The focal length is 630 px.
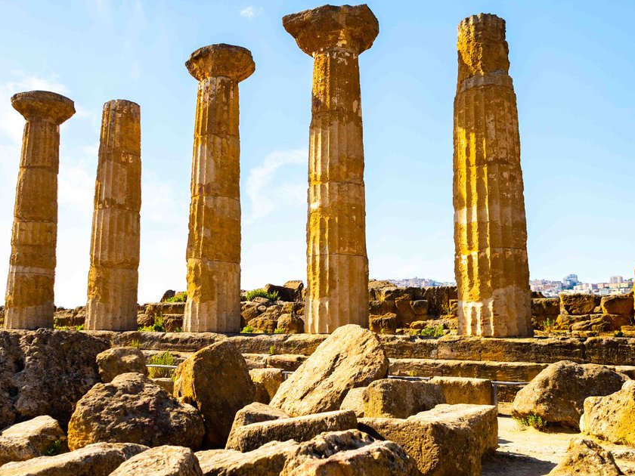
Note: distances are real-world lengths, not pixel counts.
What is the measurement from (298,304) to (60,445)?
12.0m

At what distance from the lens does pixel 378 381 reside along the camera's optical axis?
588 centimetres

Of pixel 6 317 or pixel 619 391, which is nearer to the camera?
pixel 619 391

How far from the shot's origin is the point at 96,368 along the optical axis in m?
6.41

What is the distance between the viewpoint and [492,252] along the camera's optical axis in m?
10.3

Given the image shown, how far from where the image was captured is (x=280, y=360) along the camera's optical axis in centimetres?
1075

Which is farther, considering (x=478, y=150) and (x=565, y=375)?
(x=478, y=150)

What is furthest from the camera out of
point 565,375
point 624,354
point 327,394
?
point 624,354

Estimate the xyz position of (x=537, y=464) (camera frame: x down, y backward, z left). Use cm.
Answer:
(199, -568, -193)

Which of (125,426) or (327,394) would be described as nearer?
(125,426)

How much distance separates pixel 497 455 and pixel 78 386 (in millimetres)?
4009

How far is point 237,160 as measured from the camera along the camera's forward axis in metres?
13.5

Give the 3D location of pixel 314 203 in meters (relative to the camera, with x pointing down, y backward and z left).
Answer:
(-0.64, -11.91, 0.07)

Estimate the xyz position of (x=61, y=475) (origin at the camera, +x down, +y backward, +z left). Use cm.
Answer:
(133, -343, 143)

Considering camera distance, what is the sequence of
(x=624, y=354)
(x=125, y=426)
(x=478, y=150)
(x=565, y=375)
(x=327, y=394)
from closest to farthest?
(x=125, y=426)
(x=327, y=394)
(x=565, y=375)
(x=624, y=354)
(x=478, y=150)

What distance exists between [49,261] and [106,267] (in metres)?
2.66

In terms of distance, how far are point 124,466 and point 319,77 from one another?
9913mm

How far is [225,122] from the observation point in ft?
44.0

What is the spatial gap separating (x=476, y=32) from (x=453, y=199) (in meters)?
2.81

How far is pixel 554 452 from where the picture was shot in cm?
618

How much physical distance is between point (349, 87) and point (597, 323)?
8.66m

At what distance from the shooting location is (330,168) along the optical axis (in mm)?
11757

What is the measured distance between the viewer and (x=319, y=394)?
6.44 meters
